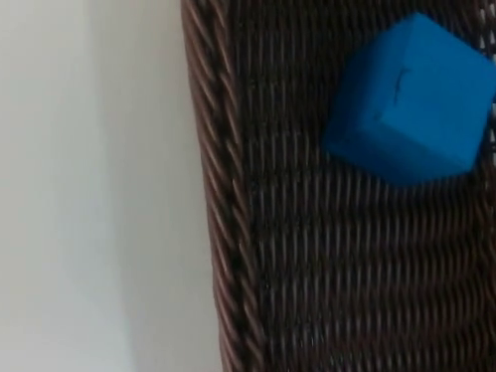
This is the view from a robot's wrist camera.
The blue block at pixel [413, 100] is roughly 72 millimetres across.
